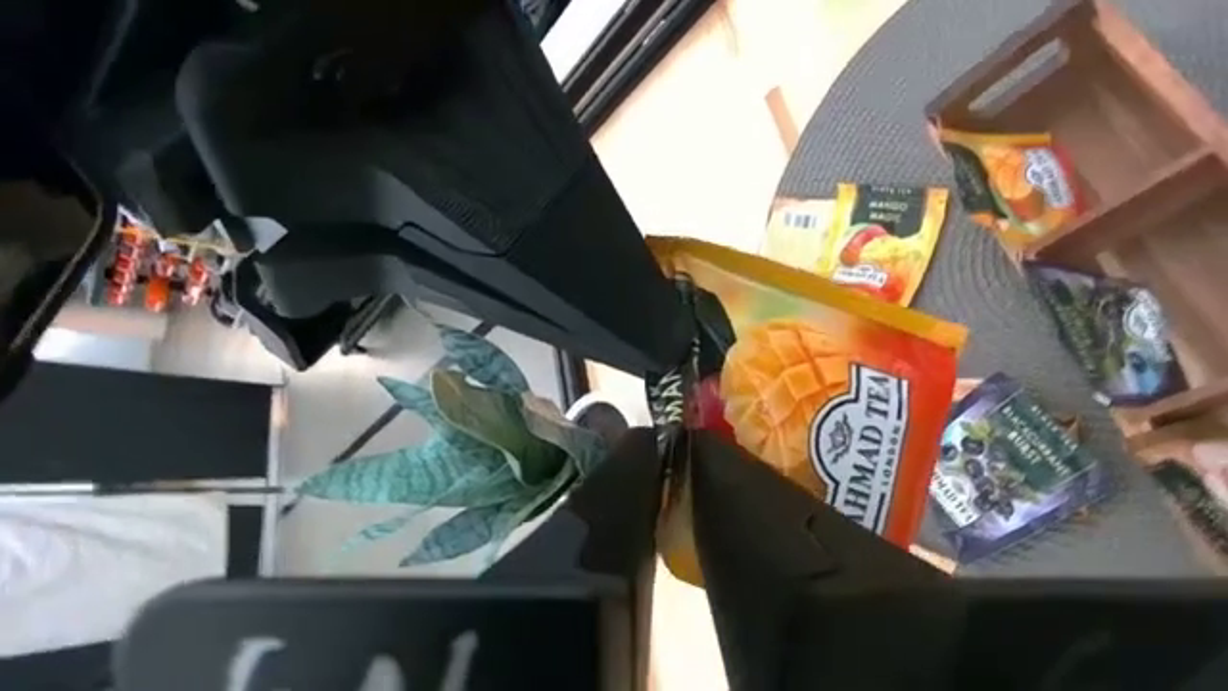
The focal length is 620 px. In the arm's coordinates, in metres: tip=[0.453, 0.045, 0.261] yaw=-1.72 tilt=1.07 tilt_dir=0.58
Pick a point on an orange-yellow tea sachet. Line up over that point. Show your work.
Orange-yellow tea sachet: at (826, 377)
Spot straight below the gripper: (1112, 531)
Offset right in the picture ≈ 0.018 m, ignoring height (the point only appears left of the landing spot because of the viewpoint)
Offset up in the picture ≈ 0.015 m
Picture right, in the arm's axes = (cos(yaw), sin(yaw)) = (cos(-1.72), sin(-1.72)) = (-0.149, -0.989)
Picture up, in the arm's axes = (-sin(yaw), cos(yaw)) = (0.989, -0.149)
Move = offset right · picture right + offset up · picture up = 0.018 · (-0.149, -0.989) + 0.015 · (0.989, -0.149) = (0.012, -0.020) m
Target = tip + move = (0.453, 0.045) + (0.012, -0.020) = (0.465, 0.025) m
Length of the move = √(0.012² + (-0.020)²) = 0.023 m
Lined up before moving (within 0.02 m)? 0.023 ≥ 0.02, so no
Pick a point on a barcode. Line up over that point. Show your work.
Barcode: at (795, 219)
Spot straight below the gripper: (1112, 531)
Offset right in the picture ≈ -0.116 m
Offset up in the picture ≈ 0.201 m
Picture right, in the arm's axes = (cos(yaw), sin(yaw)) = (cos(-1.72), sin(-1.72)) = (-0.149, -0.989)
Picture up, in the arm's axes = (-sin(yaw), cos(yaw)) = (0.989, -0.149)
Move = offset right · picture right + offset up · picture up = -0.116 · (-0.149, -0.989) + 0.201 · (0.989, -0.149) = (0.216, 0.085) m
Target = tip + move = (0.453, 0.045) + (0.216, 0.085) = (0.669, 0.130) m
Length of the move = √(0.216² + 0.085²) = 0.232 m
Lined up before moving (within 0.02 m)? 0.232 ≥ 0.02, so no
